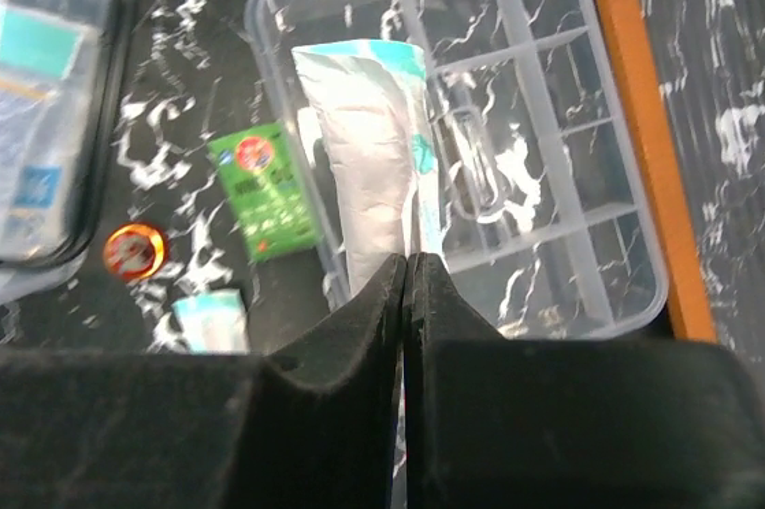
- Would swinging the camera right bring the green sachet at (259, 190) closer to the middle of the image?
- No.
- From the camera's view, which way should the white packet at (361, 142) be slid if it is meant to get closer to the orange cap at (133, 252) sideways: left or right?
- Left.
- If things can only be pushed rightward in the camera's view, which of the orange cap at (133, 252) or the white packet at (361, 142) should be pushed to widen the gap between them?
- The white packet.
